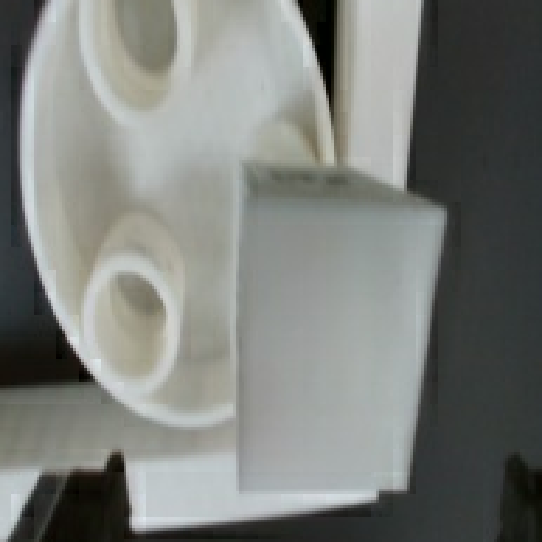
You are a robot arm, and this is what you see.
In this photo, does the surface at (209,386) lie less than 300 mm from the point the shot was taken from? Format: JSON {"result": true}
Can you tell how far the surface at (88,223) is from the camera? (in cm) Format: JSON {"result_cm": 16.9}
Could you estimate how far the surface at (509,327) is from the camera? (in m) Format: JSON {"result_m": 0.206}
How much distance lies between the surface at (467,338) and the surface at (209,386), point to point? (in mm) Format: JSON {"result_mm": 121}
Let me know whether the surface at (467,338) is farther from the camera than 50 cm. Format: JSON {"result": false}
